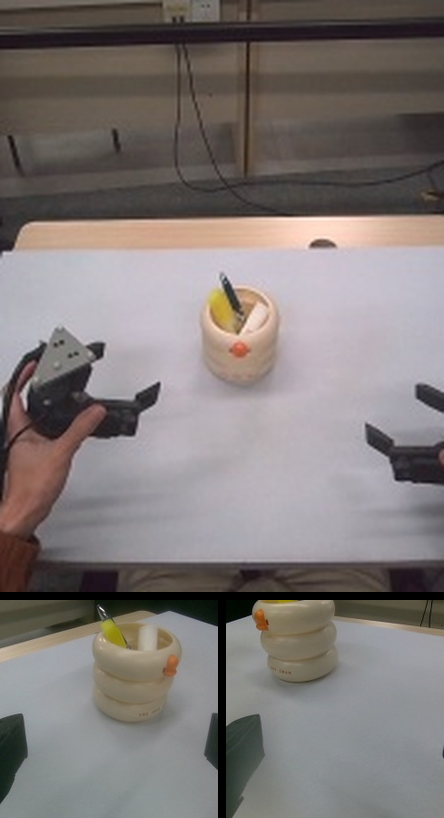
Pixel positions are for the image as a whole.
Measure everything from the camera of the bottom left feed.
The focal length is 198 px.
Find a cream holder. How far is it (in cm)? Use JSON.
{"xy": [136, 672], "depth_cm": 20.0}
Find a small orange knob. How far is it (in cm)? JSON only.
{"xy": [171, 664], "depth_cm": 19.9}
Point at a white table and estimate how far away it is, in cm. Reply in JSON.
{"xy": [40, 695], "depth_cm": 29.6}
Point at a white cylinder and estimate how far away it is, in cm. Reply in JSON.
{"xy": [148, 637], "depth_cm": 24.0}
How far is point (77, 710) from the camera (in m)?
0.275
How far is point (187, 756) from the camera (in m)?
0.223
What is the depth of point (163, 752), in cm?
22.7
